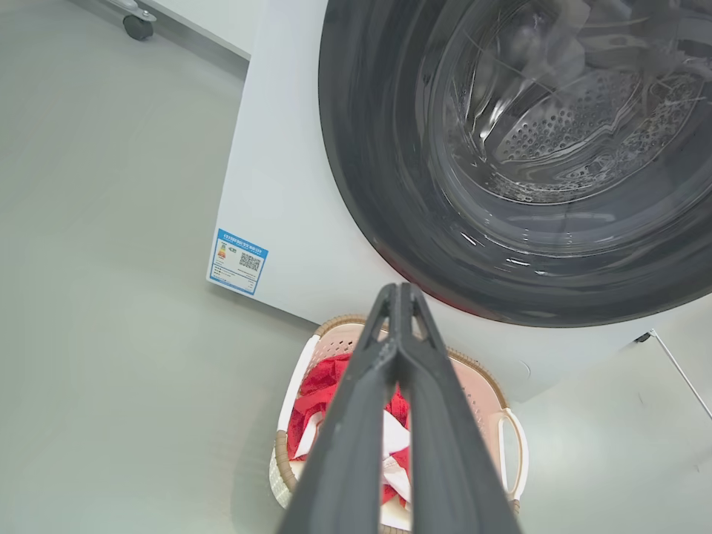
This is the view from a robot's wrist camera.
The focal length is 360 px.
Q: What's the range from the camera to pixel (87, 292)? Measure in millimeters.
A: The depth is 522 millimeters.
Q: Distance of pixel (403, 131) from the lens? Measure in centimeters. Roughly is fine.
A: 35 centimeters, roughly.
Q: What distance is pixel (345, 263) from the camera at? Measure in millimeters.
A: It's 489 millimeters away.
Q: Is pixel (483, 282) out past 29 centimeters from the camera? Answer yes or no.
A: Yes.
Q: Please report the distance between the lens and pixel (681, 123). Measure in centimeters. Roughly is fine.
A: Pixel (681, 123) sits about 31 centimeters away.
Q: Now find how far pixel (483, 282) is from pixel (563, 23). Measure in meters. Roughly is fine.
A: Approximately 0.26 meters.
